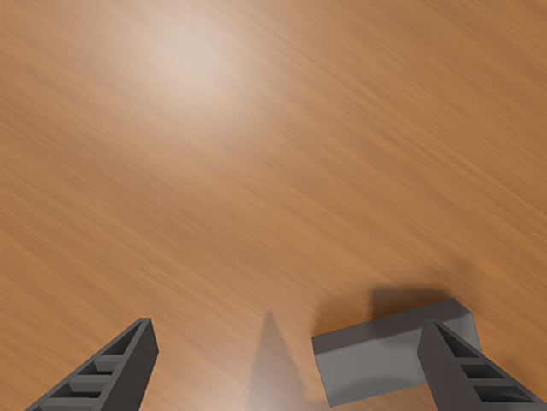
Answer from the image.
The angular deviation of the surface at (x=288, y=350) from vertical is 90°.
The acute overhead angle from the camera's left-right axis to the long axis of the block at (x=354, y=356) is 17°.
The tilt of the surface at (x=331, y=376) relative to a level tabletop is 0°.
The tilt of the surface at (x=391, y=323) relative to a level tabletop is 90°.
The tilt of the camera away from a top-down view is 7°.
